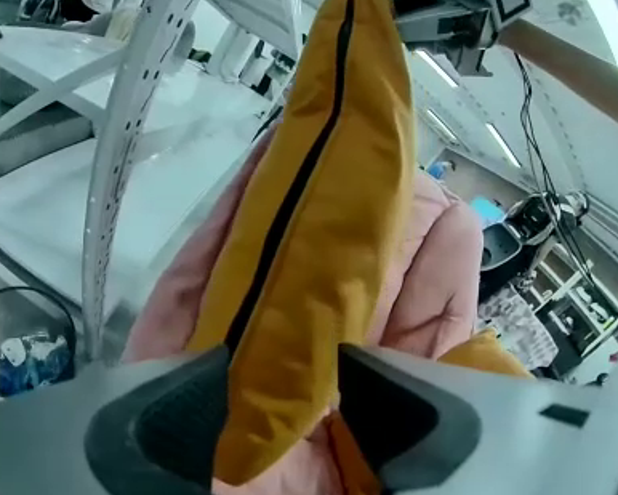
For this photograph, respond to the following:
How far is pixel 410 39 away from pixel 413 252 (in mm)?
496

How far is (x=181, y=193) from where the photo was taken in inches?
40.14

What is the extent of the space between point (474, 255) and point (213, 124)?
0.748 meters

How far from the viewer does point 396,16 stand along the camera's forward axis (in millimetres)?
196

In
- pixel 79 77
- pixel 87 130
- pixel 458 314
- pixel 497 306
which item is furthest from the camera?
pixel 497 306

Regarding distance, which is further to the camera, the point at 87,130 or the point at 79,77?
the point at 87,130

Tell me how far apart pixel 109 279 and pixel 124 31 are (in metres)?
1.054

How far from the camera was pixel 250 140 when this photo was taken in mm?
1999

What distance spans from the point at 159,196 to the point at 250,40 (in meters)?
1.611

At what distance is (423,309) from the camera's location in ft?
1.845

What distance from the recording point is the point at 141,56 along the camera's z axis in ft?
0.517

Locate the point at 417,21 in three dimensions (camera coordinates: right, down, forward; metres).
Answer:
(0.123, -0.237, 0.188)

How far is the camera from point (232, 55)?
1.579 m

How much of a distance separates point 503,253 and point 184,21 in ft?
6.389

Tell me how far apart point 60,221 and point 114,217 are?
0.493 m

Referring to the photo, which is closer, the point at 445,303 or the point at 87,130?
the point at 445,303

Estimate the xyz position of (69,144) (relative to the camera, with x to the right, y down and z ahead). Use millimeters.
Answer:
(-1003, -421, 684)

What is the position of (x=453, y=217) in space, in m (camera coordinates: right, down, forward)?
(0.396, -0.077, 0.615)

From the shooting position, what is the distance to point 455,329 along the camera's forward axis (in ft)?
1.691

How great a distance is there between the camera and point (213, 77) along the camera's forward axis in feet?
3.369

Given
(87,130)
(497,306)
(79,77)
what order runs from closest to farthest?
1. (79,77)
2. (87,130)
3. (497,306)

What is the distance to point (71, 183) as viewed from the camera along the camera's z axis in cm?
59.4

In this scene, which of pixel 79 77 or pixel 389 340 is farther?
pixel 389 340
